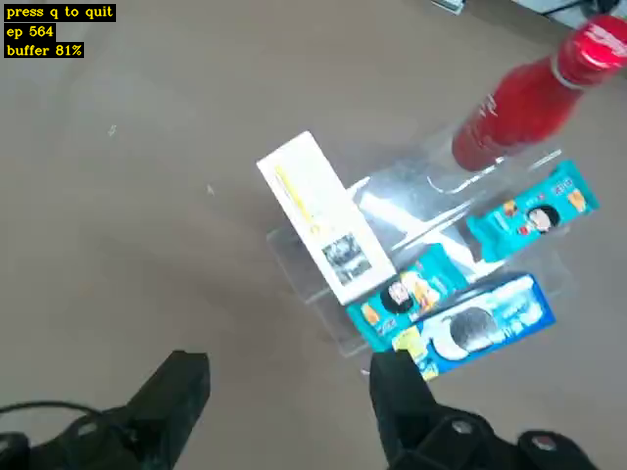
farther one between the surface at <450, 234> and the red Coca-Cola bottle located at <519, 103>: The surface at <450, 234>
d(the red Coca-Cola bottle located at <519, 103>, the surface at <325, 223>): 14 centimetres
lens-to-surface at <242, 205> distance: 53 centimetres
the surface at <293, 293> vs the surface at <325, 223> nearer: The surface at <325, 223>
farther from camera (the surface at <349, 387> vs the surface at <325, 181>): The surface at <349, 387>
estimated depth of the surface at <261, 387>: 53 centimetres
